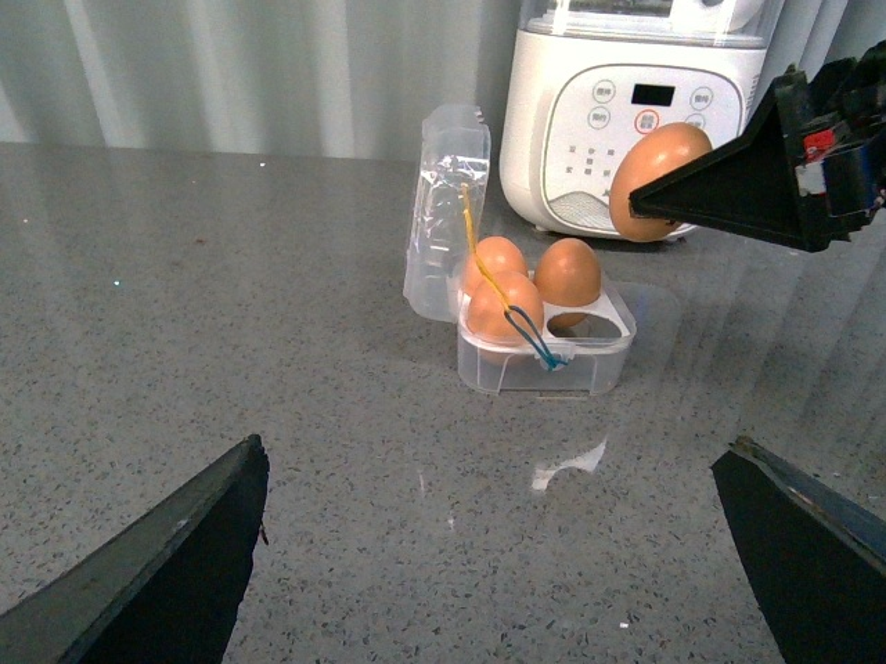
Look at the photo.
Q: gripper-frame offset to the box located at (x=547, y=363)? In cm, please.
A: right 4.8, down 9.0, forward 17.4
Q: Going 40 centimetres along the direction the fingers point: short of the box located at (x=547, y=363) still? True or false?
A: false
